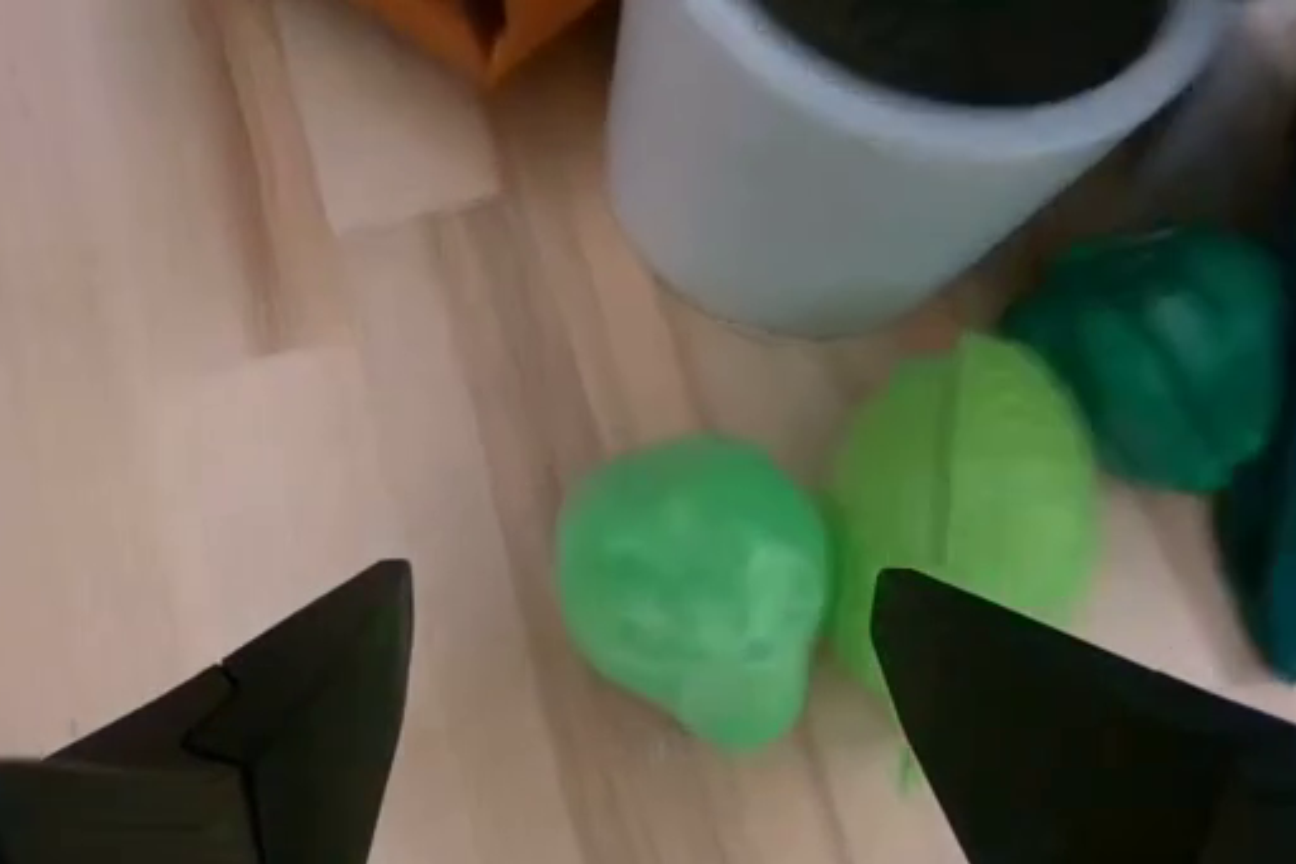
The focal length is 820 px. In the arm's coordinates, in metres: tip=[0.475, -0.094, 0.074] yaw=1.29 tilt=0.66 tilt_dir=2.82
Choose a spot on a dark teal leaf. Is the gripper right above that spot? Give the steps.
Dark teal leaf: pixel (1163, 354)
Where the gripper would land: (613, 627)
Gap right in the image ≈ 0.108 m
Gap up in the image ≈ 0.052 m
Image right, in the arm's axes = (cos(yaw), sin(yaw)) = (cos(1.29), sin(1.29)) = (0.277, 0.961)
Image up, in the arm's axes = (-sin(yaw), cos(yaw)) = (-0.961, 0.277)
Move = gap right × image right + gap up × image up = 0.108 × (0.277, 0.961) + 0.052 × (-0.961, 0.277) = (-0.020, 0.118) m
Target = tip + move = (0.475, -0.094) + (-0.020, 0.118) = (0.455, 0.024) m
Length of the move = √((-0.020)² + 0.118²) = 0.120 m
Lined up (within 0.02 m)? 0.120 ≥ 0.02, so no
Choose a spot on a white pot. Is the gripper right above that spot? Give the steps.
White pot: pixel (870, 152)
Where the gripper would land: (613, 627)
Gap right in the image ≈ 0.039 m
Gap up in the image ≈ 0.068 m
Image right, in the arm's axes = (cos(yaw), sin(yaw)) = (cos(1.29), sin(1.29)) = (0.277, 0.961)
Image up, in the arm's axes = (-sin(yaw), cos(yaw)) = (-0.961, 0.277)
Move = gap right × image right + gap up × image up = 0.039 × (0.277, 0.961) + 0.068 × (-0.961, 0.277) = (-0.055, 0.056) m
Target = tip + move = (0.475, -0.094) + (-0.055, 0.056) = (0.420, -0.038) m
Length of the move = √((-0.055)² + 0.056²) = 0.078 m
Lined up (within 0.02 m)? 0.078 ≥ 0.02, so no
